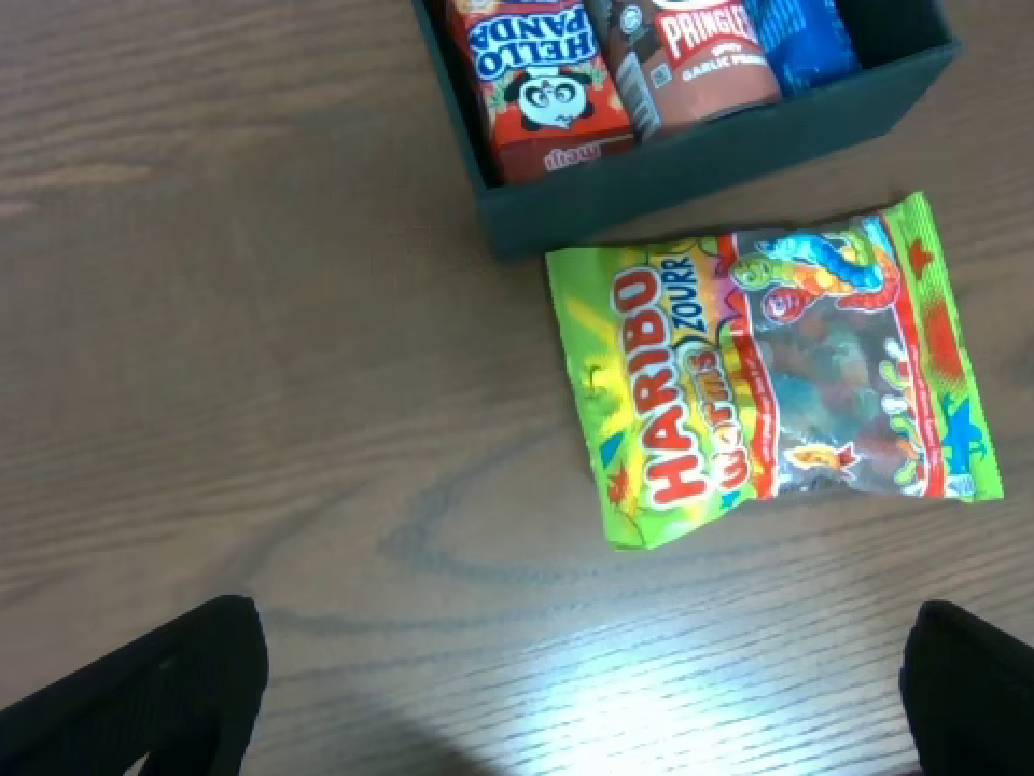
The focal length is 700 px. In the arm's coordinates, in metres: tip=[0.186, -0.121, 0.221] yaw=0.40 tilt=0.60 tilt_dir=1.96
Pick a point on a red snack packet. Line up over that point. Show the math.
Red snack packet: pixel (526, 39)
Going straight down, the gripper lands at: (574, 532)
Gap right in the image ~ -0.022 m
Gap up in the image ~ 0.211 m
Image right, in the arm's axes = (cos(yaw), sin(yaw)) = (cos(0.40), sin(0.40)) = (0.921, 0.389)
Image up, in the arm's axes = (-sin(yaw), cos(yaw)) = (-0.389, 0.921)
Move = gap right * image right + gap up * image up = -0.022 * (0.921, 0.389) + 0.211 * (-0.389, 0.921) = (-0.102, 0.186) m
Target = tip + move = (0.186, -0.121) + (-0.102, 0.186) = (0.084, 0.065) m
Distance to move = sqrt((-0.102)**2 + 0.186**2) = 0.212 m
Lined up before moving (within 0.02 m)? 0.212 >= 0.02, so no
